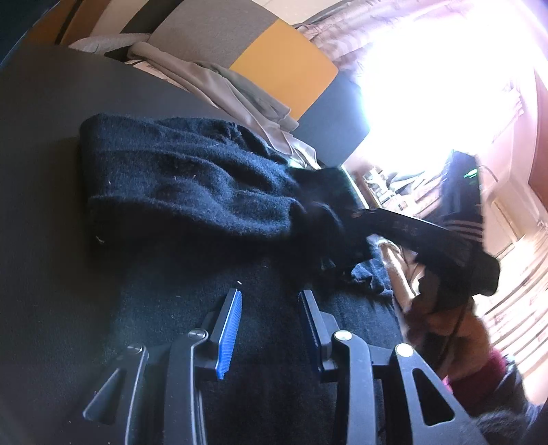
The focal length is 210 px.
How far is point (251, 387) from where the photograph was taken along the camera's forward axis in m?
0.10

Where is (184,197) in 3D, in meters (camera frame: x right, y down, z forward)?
(-0.046, -0.022, 0.105)

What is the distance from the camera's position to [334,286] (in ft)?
0.71

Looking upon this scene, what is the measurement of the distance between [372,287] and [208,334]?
9.95 inches

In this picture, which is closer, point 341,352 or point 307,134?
point 341,352

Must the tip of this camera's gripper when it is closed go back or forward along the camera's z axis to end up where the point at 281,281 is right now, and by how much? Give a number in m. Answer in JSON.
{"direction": "forward", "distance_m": 0.030}

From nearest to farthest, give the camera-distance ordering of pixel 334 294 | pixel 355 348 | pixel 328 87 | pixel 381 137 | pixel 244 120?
pixel 355 348, pixel 334 294, pixel 244 120, pixel 328 87, pixel 381 137

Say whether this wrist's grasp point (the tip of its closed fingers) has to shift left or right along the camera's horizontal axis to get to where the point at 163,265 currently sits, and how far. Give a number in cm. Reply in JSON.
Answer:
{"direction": "left", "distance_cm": 5.8}

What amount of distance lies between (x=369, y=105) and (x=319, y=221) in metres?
1.07

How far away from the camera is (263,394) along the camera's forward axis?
96mm

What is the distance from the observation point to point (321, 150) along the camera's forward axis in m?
0.94

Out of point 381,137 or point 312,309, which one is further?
point 381,137

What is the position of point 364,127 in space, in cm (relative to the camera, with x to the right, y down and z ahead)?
(50.9, -58.8, 93.3)

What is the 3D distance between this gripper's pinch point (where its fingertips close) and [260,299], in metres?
0.01

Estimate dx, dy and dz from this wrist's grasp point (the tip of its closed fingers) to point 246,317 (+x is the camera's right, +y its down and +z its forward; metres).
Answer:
(-0.014, 0.014, -0.009)

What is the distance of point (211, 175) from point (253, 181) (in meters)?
0.04

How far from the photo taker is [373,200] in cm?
125.7

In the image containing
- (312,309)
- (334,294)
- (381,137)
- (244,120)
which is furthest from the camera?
(381,137)

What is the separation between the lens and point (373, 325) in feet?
0.76

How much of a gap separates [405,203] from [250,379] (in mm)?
1726

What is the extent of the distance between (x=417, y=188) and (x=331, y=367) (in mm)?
1890

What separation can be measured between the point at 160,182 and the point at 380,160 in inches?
64.20

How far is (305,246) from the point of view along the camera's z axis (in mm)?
187

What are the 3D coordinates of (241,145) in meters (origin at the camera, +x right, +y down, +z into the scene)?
(-0.035, -0.111, 0.236)

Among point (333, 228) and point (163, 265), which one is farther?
point (333, 228)

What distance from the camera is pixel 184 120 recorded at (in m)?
0.19

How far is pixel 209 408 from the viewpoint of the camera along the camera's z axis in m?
0.07
